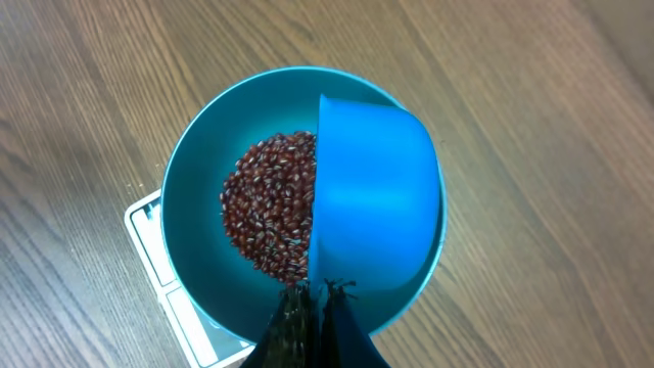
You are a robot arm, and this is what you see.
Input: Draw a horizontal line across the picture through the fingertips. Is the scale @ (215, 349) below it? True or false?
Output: True.
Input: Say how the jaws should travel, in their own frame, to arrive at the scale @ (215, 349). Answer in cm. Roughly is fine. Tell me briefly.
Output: You'd move 9 cm left, 16 cm down and 11 cm forward.
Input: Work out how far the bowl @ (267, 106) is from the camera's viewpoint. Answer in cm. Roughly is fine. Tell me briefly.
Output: I'd estimate 23 cm.
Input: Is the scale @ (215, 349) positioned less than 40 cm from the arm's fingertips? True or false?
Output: true
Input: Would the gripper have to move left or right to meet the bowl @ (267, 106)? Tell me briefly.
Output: Left, no doubt.
